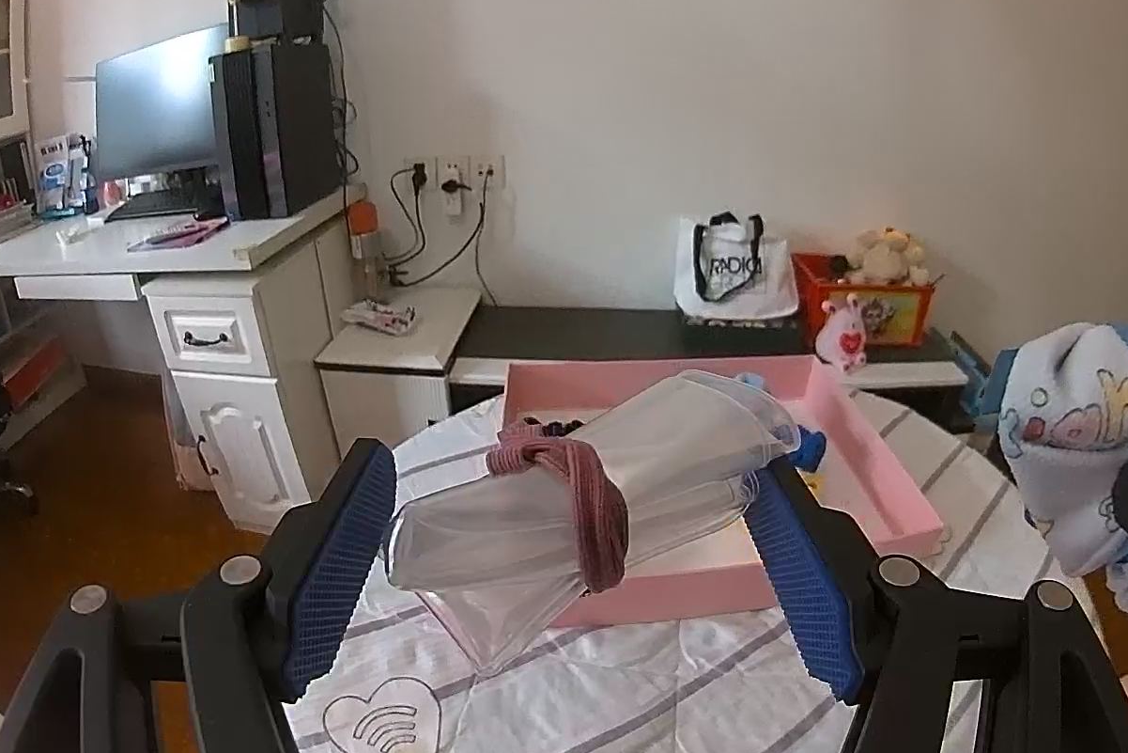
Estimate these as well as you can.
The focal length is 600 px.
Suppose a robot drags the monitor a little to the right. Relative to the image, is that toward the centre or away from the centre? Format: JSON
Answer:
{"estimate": "toward the centre"}
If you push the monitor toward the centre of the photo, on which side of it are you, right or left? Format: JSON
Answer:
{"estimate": "left"}
